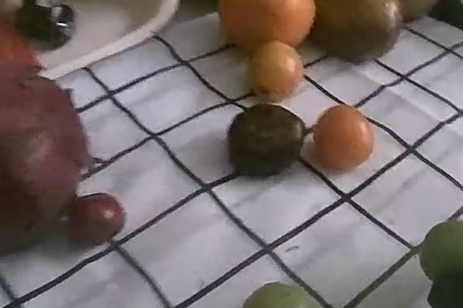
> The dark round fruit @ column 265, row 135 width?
Approximately 3.3 cm.
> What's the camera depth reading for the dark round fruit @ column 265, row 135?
Approximately 24.7 cm.
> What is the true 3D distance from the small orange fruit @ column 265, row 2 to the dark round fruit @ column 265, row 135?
Approximately 8.2 cm.
